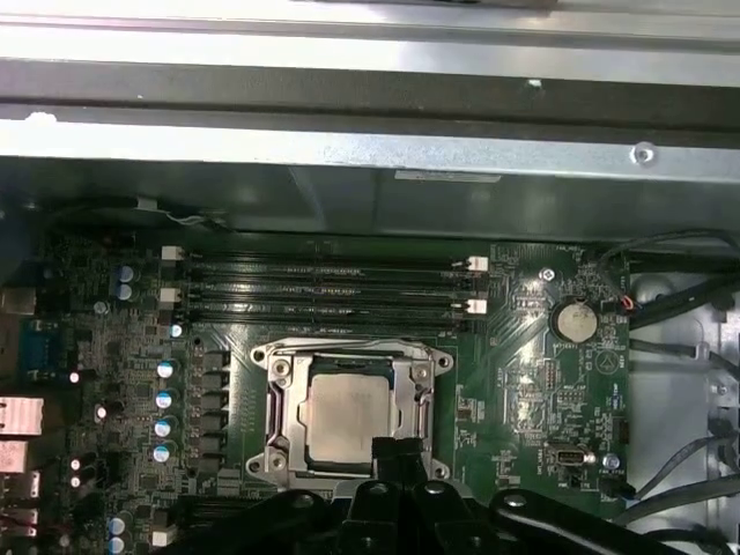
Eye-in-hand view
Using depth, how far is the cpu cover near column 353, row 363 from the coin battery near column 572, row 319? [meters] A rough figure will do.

Approx. 0.11 m

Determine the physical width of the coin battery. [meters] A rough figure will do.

Approx. 0.02 m

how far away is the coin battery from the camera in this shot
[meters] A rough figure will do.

Approx. 0.23 m

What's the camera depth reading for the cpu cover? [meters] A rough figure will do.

Approx. 0.23 m

